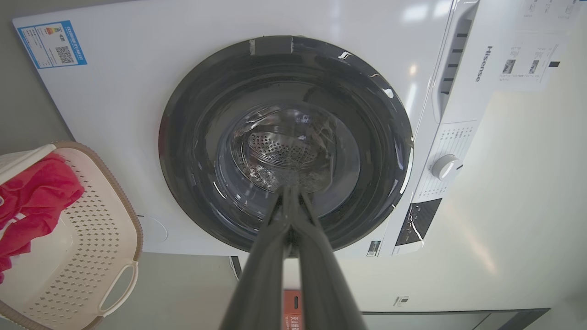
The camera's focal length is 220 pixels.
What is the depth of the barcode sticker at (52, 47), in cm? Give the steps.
Physical span ≈ 7.1 cm
Endpoints: (48, 23), (55, 66)
Apparent span = √((55 − 48)² + (66 − 23)²) = 44 px
Distance from the camera = focal length × physical span ÷ apparent span = 220 × 7.1 ÷ 44 = 35.5 cm
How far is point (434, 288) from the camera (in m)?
0.976
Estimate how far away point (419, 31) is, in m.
0.327
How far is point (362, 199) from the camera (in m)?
0.482
